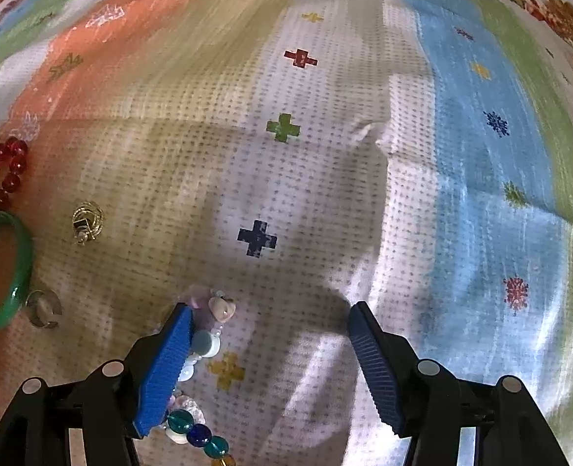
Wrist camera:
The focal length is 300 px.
Looking at this photo, is the surface at (158,3) farther from the camera than the surface at (189,199)? Reply YES or NO.
Answer:
YES.
The surface at (417,224) — depth?
Answer:
13.3 cm.
Could you work out the distance between the surface at (189,199) and the surface at (277,239)?
Answer:
4.4 cm.
what is distance of the surface at (303,274) to the camera
Answer:
12.4 cm.
Tell me the distance from the viewpoint to the surface at (477,91).
Answer:
17.1 cm.
what is distance of the surface at (277,239) to the camera
Answer:
12.8 cm.
What's the range from the camera to the surface at (116,398)?
Answer:
6.1 cm.
